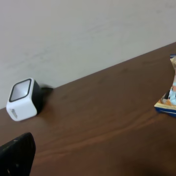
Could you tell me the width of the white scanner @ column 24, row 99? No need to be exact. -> Best guess: 11cm.
